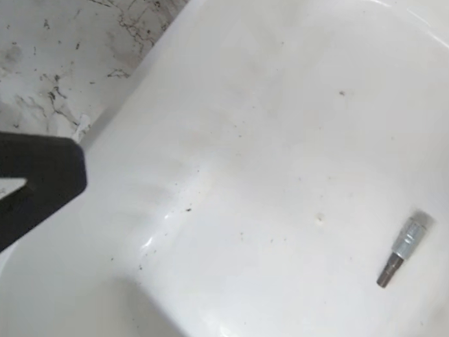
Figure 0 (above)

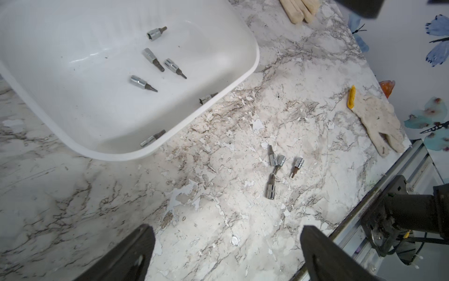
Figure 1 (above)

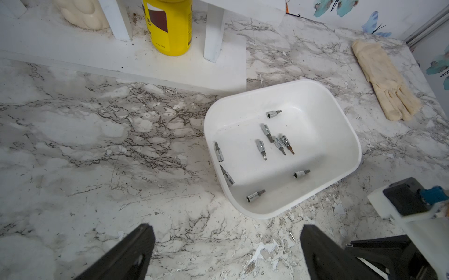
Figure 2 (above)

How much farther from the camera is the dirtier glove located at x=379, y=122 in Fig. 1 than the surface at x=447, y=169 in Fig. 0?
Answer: 21.4 centimeters.
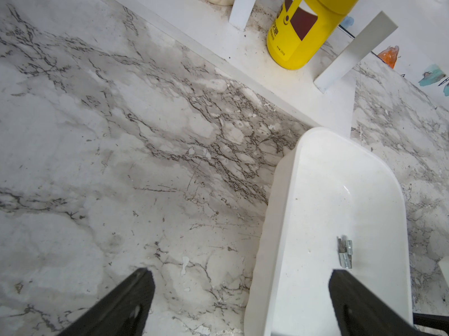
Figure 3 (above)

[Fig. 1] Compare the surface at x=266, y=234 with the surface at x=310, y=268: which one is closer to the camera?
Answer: The surface at x=310, y=268.
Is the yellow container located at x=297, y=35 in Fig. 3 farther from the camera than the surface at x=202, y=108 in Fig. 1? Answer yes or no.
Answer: Yes.
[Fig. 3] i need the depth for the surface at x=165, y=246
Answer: ~18.7 centimeters.
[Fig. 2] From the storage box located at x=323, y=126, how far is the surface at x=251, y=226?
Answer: ~22.9 centimeters.
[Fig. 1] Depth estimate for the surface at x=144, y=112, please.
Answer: ~20.8 centimeters.
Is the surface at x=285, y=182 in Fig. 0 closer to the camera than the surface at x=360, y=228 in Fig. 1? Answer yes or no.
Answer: Yes.
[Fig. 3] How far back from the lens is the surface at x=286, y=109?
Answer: ~27.6 centimeters.
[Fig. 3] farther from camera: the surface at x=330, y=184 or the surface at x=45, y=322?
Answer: The surface at x=330, y=184.
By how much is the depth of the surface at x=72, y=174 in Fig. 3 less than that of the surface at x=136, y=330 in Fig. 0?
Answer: 7.1 centimeters.
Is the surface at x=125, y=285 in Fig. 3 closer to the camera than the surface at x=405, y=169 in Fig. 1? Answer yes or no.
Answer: Yes.
